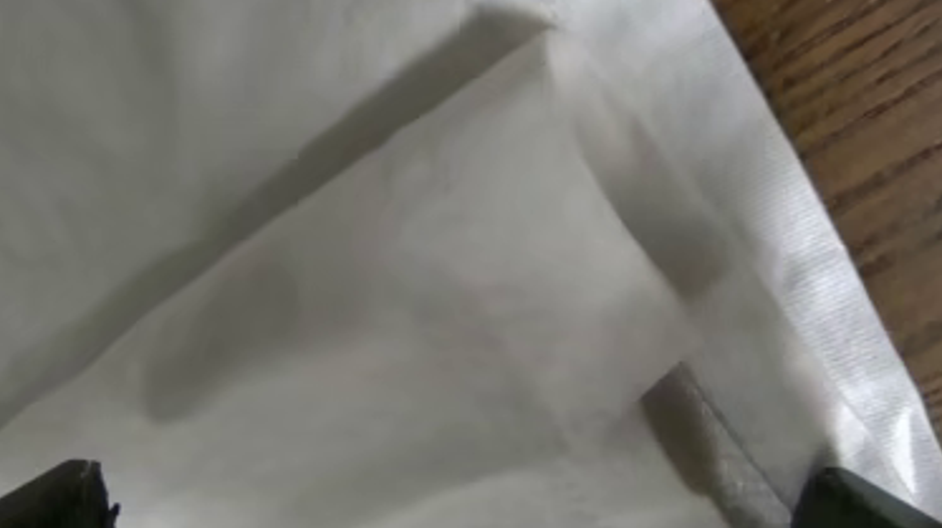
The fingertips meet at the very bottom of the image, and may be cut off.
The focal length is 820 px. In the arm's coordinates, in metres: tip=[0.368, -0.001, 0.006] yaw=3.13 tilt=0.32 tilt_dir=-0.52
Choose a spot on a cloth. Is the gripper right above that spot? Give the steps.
Cloth: at (132, 195)
Spot straight below the gripper: (476, 454)
Error right in the image ≈ -0.049 m
Error up in the image ≈ 0.029 m
Image right, in the arm's axes = (cos(yaw), sin(yaw)) = (cos(3.13), sin(3.13)) = (-1.000, 0.012)
Image up, in the arm's axes = (-sin(yaw), cos(yaw)) = (-0.012, -1.000)
Move = error right · image right + error up · image up = -0.049 · (-1.000, 0.012) + 0.029 · (-0.012, -1.000) = (0.049, -0.030) m
Goal = tip + move = (0.368, -0.001) + (0.049, -0.030) = (0.417, -0.031) m
Length of the move = √(0.049² + (-0.030)²) = 0.057 m
Lined up (within 0.02 m)? 0.057 ≥ 0.02, so no
